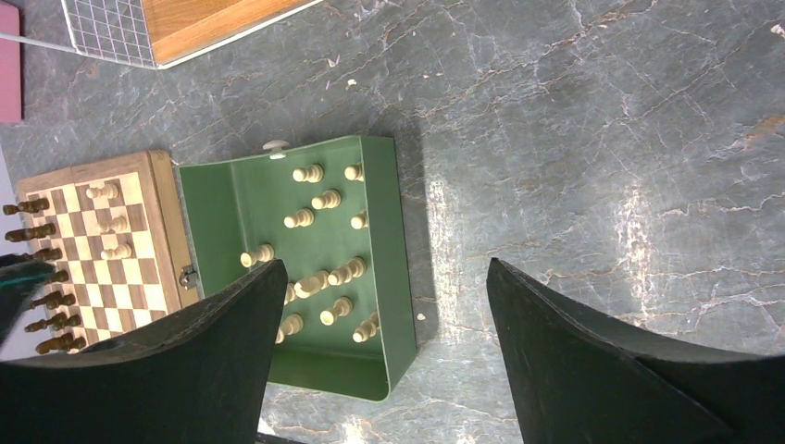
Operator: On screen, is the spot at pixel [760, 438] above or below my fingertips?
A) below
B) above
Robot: A) below
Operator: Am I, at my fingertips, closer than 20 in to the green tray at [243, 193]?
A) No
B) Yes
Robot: B) Yes
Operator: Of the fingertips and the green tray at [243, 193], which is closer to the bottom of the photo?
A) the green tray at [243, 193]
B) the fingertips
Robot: B) the fingertips
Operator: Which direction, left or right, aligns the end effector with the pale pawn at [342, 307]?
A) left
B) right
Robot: A) left
